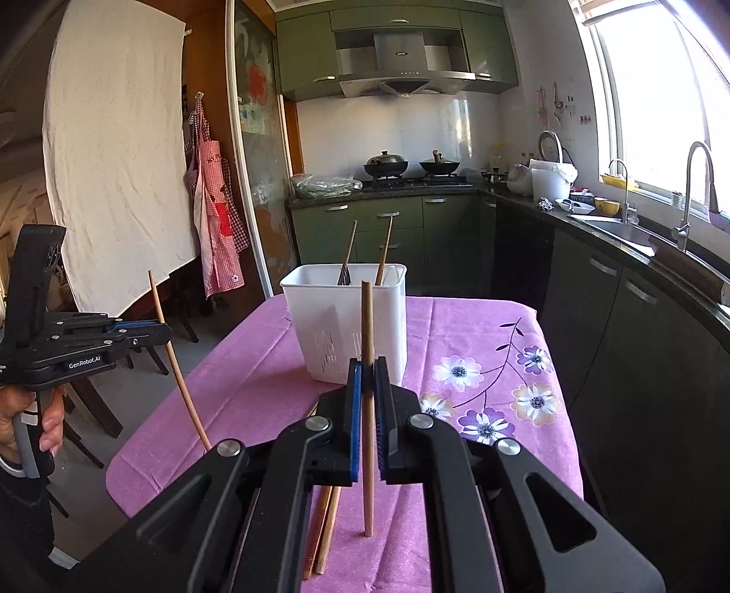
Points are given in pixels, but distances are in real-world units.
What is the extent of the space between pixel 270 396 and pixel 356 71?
2.375m

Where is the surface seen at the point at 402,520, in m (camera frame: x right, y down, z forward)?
(0.037, 0.206, 0.202)

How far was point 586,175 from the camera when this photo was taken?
1111mm

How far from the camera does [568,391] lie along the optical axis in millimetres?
840

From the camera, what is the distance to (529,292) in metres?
1.188

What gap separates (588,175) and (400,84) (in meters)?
1.398

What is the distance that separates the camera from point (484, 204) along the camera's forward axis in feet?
5.306

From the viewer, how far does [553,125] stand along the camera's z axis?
4.130 ft

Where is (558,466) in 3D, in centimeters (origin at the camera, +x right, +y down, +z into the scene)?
(21.3, 18.0, 21.0)

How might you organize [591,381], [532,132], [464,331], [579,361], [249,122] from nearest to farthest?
1. [464,331]
2. [591,381]
3. [579,361]
4. [249,122]
5. [532,132]

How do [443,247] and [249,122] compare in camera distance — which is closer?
[249,122]

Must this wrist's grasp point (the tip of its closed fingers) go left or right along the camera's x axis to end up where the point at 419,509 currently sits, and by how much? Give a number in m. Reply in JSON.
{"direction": "right", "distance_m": 0.054}

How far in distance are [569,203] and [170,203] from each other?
182.8 cm

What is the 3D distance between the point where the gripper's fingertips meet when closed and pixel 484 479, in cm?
7.5

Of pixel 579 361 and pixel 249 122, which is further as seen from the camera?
pixel 249 122

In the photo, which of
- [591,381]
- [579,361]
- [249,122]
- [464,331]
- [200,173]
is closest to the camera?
[464,331]

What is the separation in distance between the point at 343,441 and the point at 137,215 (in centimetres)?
121.3

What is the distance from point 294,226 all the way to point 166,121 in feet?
3.670

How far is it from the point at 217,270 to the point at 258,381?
1.047 metres

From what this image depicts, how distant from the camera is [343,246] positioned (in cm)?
190.3

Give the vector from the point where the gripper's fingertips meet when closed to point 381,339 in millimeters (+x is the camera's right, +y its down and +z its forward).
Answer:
(20, 7, 190)

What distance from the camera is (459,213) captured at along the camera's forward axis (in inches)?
68.60

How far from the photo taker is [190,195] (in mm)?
1168

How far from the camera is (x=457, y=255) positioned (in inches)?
74.49

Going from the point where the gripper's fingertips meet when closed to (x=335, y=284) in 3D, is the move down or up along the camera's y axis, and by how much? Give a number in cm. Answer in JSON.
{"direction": "up", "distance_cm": 5.8}

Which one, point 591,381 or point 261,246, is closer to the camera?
point 591,381

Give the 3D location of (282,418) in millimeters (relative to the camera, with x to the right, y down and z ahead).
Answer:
(-105, 154, 336)
